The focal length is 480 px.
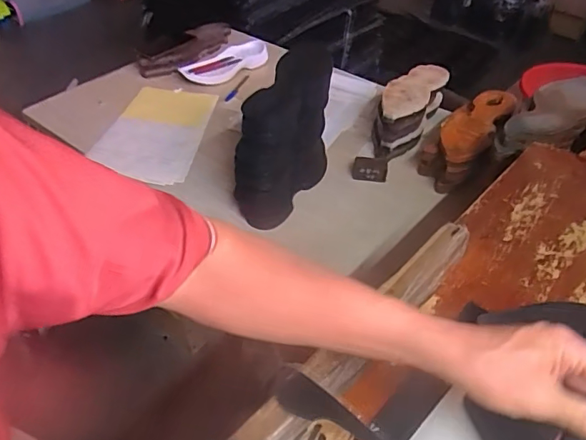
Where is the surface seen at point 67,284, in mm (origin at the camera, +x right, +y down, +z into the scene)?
(-128, 37, 274)

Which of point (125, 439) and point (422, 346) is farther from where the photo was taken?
point (125, 439)

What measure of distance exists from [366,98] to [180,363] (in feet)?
3.171

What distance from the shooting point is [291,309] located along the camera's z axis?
0.380m

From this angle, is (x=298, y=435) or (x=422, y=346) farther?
(x=298, y=435)

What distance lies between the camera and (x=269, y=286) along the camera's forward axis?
1.251 feet

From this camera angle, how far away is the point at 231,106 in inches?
47.33

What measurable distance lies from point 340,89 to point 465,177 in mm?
425

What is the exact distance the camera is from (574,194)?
26.44 inches

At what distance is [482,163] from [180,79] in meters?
0.794

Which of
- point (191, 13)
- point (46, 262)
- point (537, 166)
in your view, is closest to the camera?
point (46, 262)

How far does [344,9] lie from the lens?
2.091 m

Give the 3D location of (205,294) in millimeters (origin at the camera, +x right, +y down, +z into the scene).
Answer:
(-70, 59, 384)

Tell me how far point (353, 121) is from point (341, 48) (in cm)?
102.0

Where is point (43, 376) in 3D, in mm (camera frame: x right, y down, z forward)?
(-736, 462, 1425)

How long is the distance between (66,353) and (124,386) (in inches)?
8.28

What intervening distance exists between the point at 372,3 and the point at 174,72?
1281mm

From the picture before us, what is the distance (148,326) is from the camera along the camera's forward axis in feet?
5.080

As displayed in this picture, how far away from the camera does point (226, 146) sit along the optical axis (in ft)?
3.603

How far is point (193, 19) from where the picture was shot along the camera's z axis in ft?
5.933

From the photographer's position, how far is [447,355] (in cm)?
35.6

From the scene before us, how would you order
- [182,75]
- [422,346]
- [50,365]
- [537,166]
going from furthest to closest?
[50,365] > [182,75] > [537,166] > [422,346]

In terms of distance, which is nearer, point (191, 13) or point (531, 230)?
point (531, 230)
